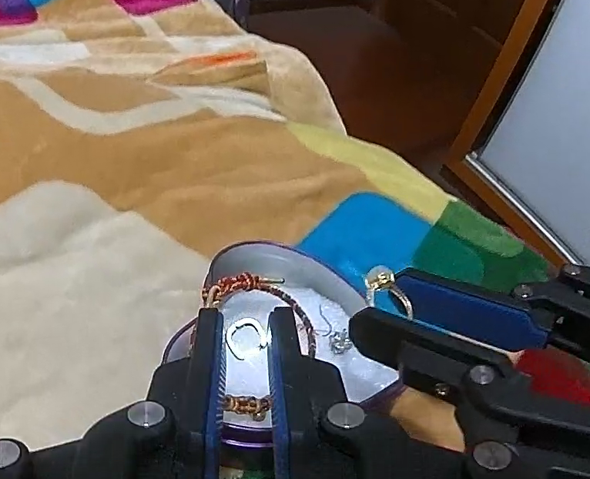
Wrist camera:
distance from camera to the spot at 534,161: 112.2 cm
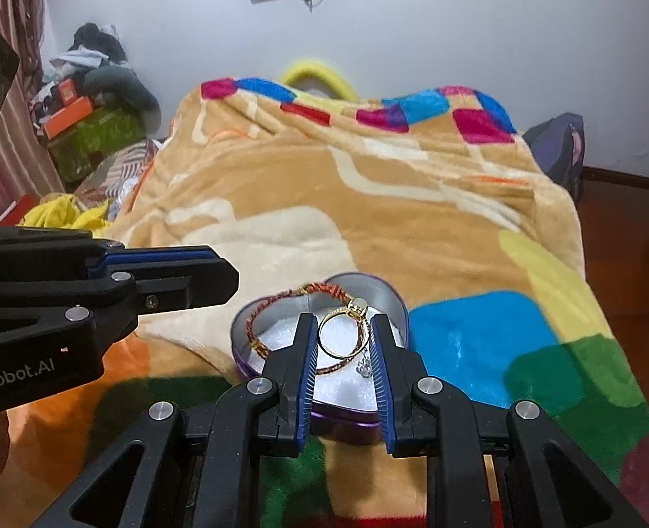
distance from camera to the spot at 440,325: 19.8 cm
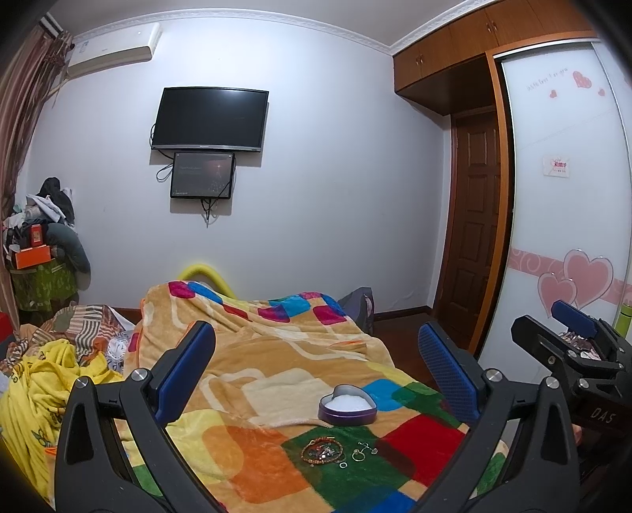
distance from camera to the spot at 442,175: 205.7 cm
